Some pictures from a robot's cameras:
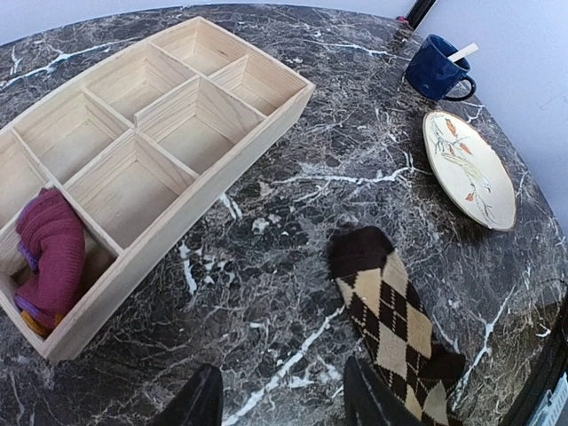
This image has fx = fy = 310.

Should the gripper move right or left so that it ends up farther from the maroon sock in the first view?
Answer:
right
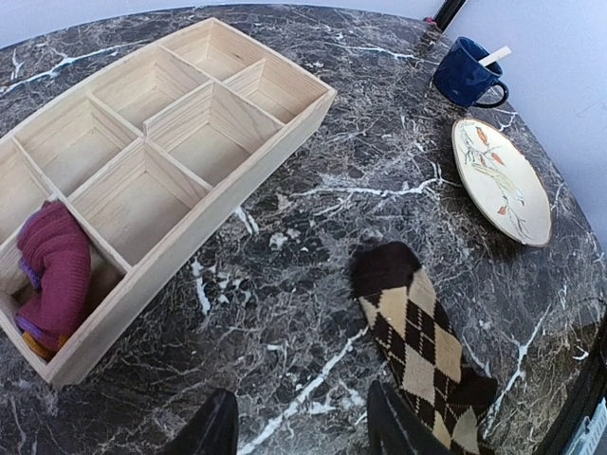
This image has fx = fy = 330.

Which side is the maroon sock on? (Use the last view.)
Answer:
left
